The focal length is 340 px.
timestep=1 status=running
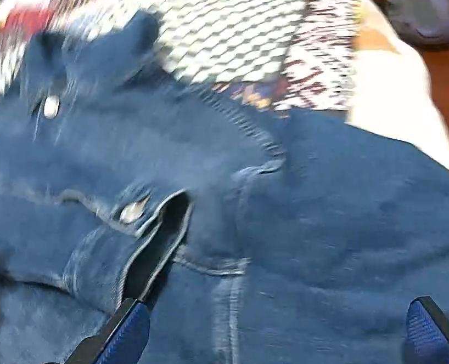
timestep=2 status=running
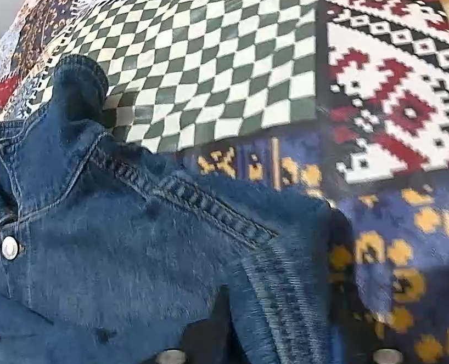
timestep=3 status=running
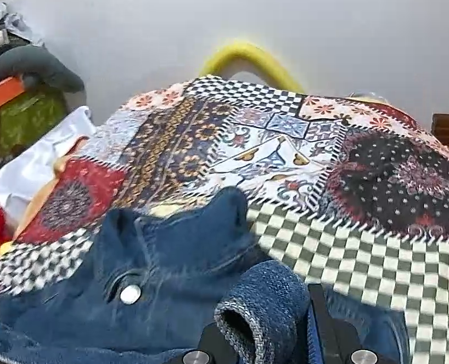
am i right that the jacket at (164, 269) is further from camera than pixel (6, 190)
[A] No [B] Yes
[A]
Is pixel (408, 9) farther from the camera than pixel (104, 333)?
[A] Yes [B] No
[A]
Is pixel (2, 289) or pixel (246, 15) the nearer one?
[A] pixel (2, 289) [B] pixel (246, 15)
[A]
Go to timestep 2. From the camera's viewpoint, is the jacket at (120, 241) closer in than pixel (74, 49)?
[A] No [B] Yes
[B]
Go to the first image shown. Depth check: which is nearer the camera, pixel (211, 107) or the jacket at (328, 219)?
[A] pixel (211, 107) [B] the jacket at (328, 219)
[B]
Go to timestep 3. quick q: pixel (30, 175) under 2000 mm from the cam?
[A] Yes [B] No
[A]
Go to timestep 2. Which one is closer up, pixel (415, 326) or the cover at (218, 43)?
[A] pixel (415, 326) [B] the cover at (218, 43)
[A]
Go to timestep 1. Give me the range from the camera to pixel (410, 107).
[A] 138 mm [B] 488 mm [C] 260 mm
[C]
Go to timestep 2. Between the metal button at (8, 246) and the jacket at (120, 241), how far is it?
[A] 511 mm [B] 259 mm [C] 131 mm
[C]
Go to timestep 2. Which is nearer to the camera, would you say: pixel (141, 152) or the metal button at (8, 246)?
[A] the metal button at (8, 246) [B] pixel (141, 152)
[B]
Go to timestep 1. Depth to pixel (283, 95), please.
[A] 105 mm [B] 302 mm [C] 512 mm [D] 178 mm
[B]
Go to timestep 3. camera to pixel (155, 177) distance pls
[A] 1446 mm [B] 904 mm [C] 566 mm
[C]
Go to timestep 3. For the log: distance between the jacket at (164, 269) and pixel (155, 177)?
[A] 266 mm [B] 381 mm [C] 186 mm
[A]
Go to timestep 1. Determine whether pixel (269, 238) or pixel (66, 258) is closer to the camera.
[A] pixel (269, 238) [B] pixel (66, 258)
[A]
